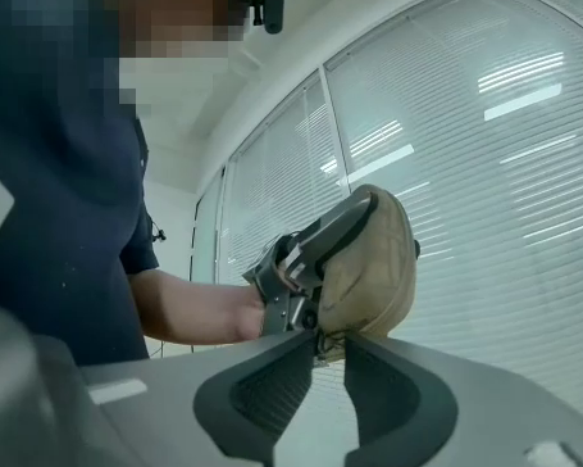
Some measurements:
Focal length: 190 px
### Locate the case with one point.
<382, 263>

### By what amount is the spot at <214, 318> deeper than the spot at <409, 289> (inches)?
I'd say 4.2 inches.

### Estimate depth: the spot at <323, 109>. Give it in inches.
Maybe 33.2 inches.

